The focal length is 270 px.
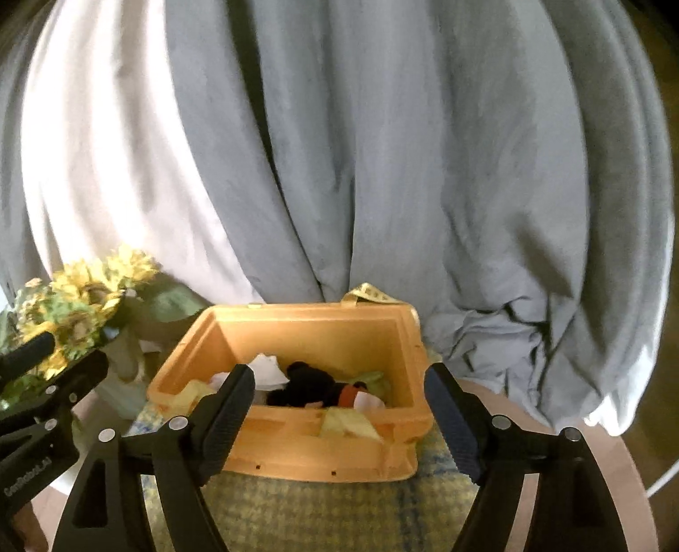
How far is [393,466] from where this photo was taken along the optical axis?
250 millimetres

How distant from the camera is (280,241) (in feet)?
1.123

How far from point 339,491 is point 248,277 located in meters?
0.371

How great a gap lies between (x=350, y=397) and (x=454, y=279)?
0.257 meters

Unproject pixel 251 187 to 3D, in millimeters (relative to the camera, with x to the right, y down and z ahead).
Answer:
(-104, -105, 301)

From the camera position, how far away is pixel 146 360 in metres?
0.339

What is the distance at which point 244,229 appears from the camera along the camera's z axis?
33.8 cm

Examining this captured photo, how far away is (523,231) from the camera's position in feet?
0.887

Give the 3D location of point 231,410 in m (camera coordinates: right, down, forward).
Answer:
(-0.036, 0.045, 0.079)

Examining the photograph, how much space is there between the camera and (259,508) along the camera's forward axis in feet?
0.721

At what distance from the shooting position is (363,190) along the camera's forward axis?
30.4 cm

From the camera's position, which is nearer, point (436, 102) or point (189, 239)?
point (436, 102)

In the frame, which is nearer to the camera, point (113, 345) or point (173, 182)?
point (113, 345)

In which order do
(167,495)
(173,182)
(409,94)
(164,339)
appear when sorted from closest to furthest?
1. (167,495)
2. (409,94)
3. (173,182)
4. (164,339)

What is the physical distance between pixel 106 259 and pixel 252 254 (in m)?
0.228

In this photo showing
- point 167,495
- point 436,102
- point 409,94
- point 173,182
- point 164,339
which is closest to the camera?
point 167,495

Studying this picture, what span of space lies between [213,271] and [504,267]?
446 mm

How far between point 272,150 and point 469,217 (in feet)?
0.867

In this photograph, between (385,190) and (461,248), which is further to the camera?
(461,248)

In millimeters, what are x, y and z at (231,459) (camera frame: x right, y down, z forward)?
(-136, 226, 267)

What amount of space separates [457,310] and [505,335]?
9.6 cm

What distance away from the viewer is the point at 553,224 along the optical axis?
0.234m

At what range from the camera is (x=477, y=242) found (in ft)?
1.105
